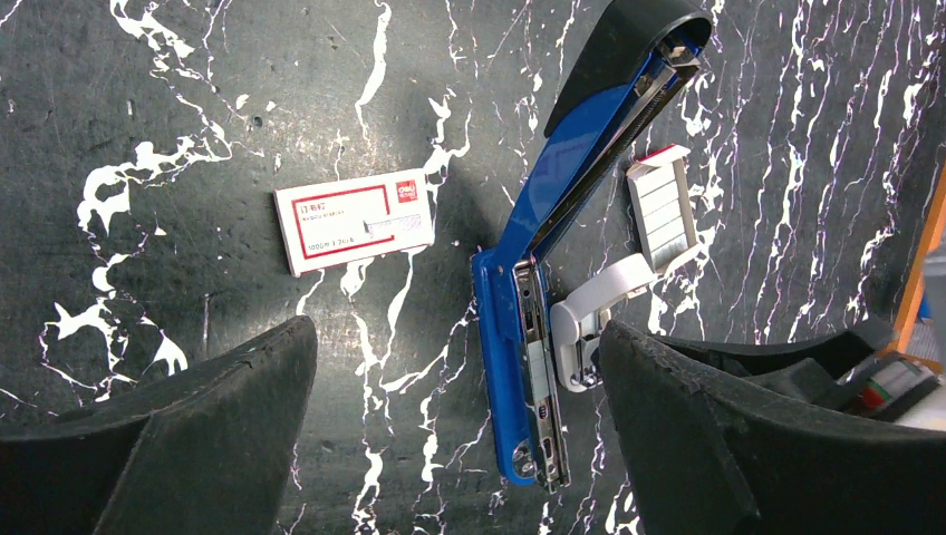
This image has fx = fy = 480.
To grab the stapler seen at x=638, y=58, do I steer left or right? right
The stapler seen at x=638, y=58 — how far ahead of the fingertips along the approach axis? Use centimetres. 5.9
